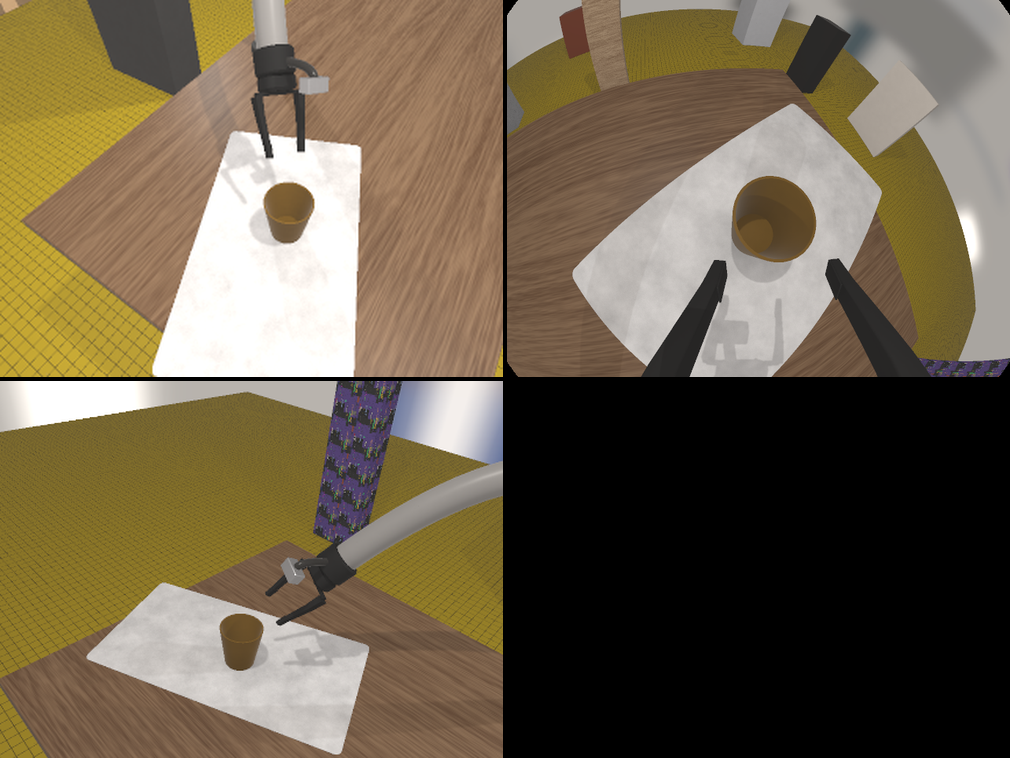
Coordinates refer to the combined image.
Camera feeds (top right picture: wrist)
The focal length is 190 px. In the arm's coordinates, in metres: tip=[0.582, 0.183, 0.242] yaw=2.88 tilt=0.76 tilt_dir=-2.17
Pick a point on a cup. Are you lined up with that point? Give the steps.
Cup: at (773, 220)
Going straight down, the gripper lands at: (734, 269)
Gap right in the picture: about 0.049 m
Gap up in the picture: about 0.071 m
Picture right, in the arm's axes = (cos(yaw), sin(yaw)) = (cos(2.88), sin(2.88)) = (-0.966, 0.259)
Picture up, in the arm's axes = (-sin(yaw), cos(yaw)) = (-0.259, -0.966)
Move = gap right * picture right + gap up * picture up = 0.049 * (-0.966, 0.259) + 0.071 * (-0.259, -0.966) = (-0.066, -0.056) m
Target = tip + move = (0.582, 0.183) + (-0.066, -0.056) = (0.516, 0.127) m
Length of the move = sqrt((-0.066)^2 + (-0.056)^2) = 0.087 m
Lined up (within 0.02 m)? 0.087 >= 0.02, so no
